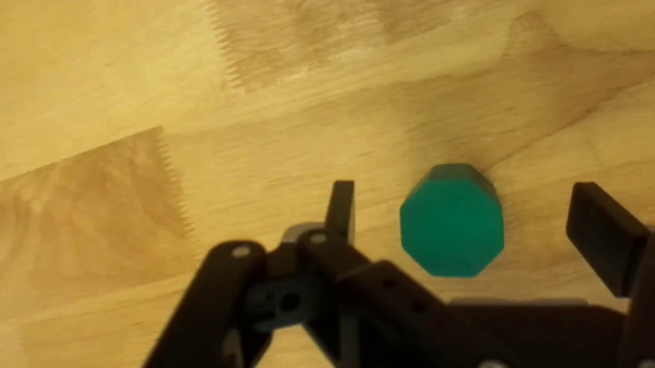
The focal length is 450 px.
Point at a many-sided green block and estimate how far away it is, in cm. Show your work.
Location: (451, 208)
Edge pixels: (416, 185), (491, 260)
Apparent size = √((491 - 416)² + (260 - 185)²) = 106 px
Real size ≈ 3.8 cm
Depth = focal length × real size / apparent size = 450 × 3.8 / 106 = 16.1 cm
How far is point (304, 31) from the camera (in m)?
0.208
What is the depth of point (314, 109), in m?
0.211
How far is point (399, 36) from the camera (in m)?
0.199
